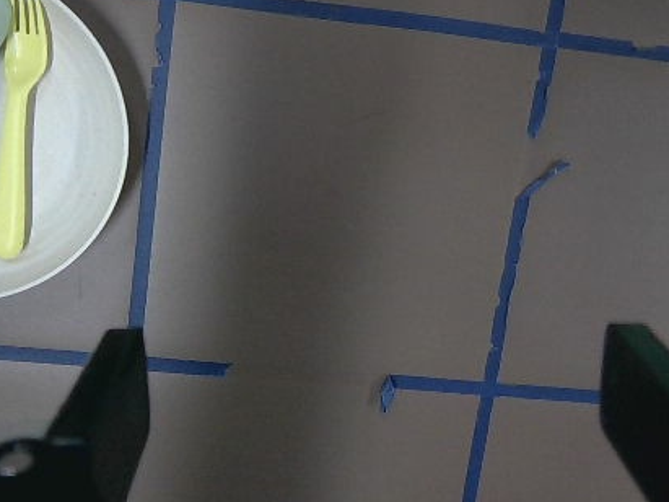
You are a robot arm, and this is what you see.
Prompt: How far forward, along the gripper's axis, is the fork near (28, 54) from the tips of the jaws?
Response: 29 cm

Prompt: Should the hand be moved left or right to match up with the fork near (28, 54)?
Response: Left

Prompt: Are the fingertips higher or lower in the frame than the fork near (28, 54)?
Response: Lower

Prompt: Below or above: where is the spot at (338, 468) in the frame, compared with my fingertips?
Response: Below

